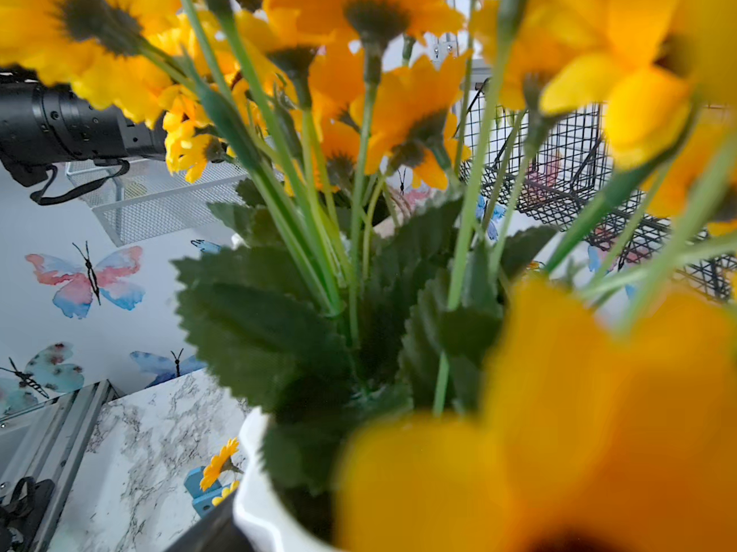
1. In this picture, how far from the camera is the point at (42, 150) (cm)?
33.7cm
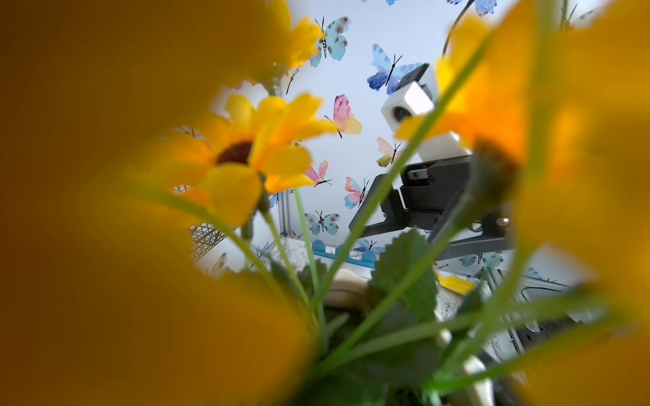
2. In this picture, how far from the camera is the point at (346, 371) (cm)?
7.2cm
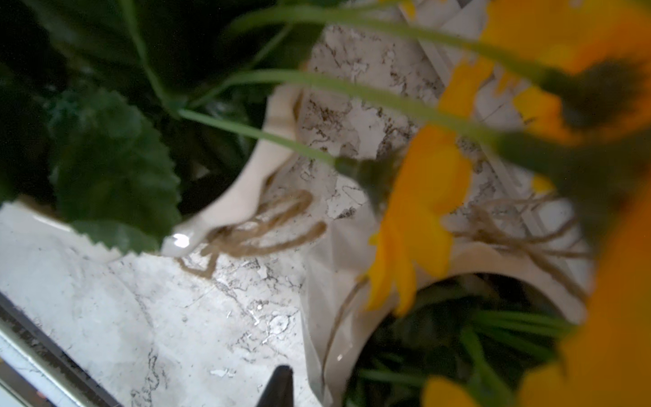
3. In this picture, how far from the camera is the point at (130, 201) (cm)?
6.5cm
